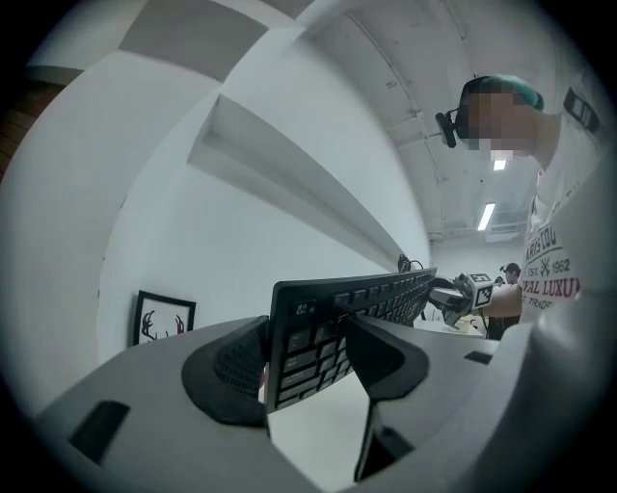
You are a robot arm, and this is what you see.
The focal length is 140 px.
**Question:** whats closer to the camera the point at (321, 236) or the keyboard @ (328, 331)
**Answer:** The keyboard @ (328, 331)

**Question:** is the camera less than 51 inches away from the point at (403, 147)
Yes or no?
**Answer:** No

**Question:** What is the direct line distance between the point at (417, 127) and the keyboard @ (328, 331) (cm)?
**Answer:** 238.4 centimetres

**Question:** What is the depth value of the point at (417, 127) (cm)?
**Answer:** 127.9 centimetres

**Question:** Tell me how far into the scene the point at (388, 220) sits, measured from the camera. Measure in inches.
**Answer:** 36.4 inches

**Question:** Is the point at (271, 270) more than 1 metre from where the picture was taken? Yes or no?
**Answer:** No

